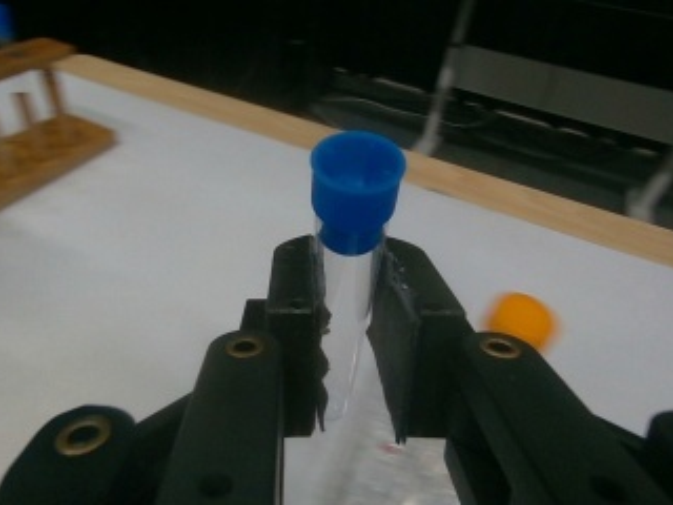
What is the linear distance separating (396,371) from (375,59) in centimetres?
225.2

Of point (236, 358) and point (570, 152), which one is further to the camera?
point (570, 152)

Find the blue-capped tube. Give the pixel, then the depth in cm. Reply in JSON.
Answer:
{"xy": [354, 261], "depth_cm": 7.7}

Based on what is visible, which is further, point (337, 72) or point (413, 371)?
point (337, 72)

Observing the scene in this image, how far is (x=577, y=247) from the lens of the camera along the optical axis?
39.3cm

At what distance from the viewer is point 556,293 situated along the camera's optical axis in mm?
347

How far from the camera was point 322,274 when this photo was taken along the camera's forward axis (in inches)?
3.19

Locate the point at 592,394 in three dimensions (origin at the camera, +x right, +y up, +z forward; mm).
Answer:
(151, -85, 284)

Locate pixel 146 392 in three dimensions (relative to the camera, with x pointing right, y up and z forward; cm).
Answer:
(-10.4, -7.7, 24.1)

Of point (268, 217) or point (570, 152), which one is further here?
point (570, 152)

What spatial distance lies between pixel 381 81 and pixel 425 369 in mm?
2285

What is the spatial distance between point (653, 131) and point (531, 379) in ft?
5.762

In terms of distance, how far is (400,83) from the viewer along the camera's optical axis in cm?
217.7

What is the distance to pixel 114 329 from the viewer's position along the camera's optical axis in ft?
0.875

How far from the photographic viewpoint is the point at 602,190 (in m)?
1.690

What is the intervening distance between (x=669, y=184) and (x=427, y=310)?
6.937 feet

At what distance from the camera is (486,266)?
0.360 m

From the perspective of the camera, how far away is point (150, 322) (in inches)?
10.80
